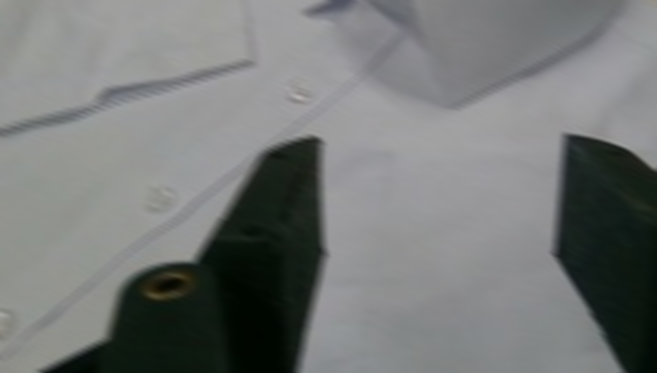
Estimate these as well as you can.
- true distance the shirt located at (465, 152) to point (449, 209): 2.7 cm
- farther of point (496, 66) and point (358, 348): point (496, 66)
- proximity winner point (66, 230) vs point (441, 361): point (441, 361)
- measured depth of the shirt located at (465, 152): 21.9 cm
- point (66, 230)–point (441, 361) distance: 15.7 cm
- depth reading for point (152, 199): 23.9 cm
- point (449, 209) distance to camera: 20.7 cm
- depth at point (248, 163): 23.8 cm
